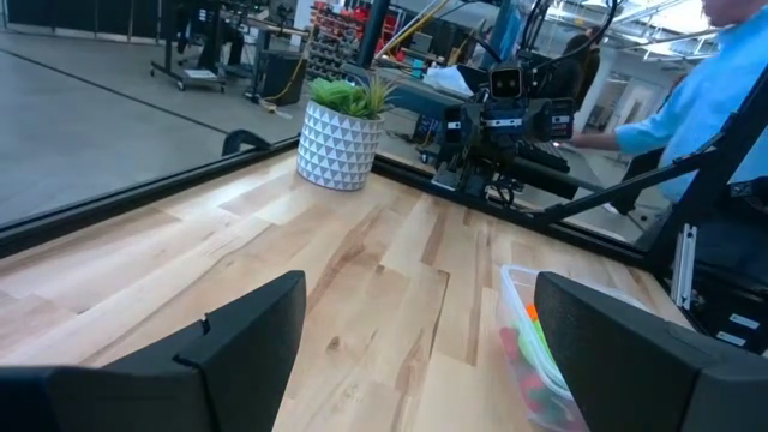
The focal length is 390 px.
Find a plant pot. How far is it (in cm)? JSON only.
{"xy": [340, 137], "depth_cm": 59.3}
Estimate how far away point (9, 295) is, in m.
0.27
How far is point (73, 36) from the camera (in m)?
4.27
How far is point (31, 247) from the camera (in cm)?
32.3
